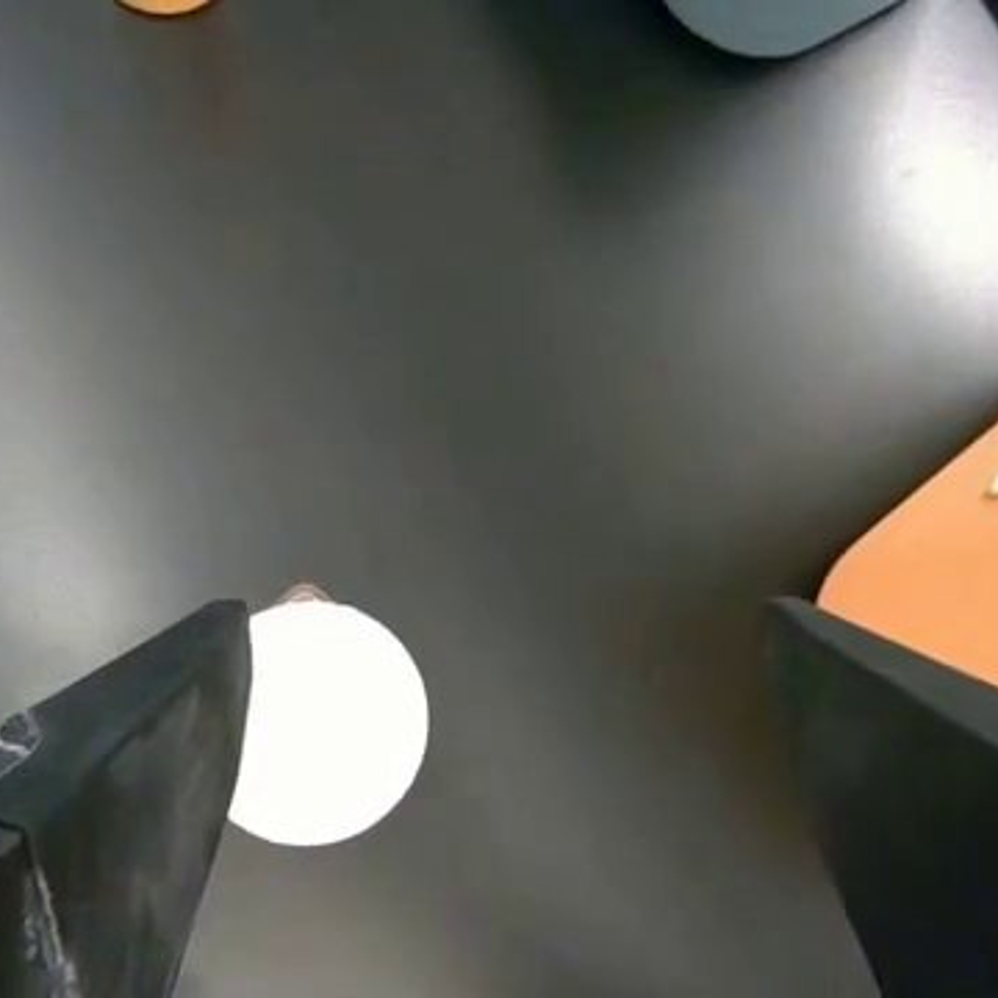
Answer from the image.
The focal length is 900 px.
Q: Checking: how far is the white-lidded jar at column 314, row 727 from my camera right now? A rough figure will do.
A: 0.17 meters
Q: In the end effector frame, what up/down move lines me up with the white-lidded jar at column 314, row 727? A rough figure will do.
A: Down 0.05 meters
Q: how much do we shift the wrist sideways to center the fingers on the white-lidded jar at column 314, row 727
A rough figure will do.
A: Left 0.03 meters
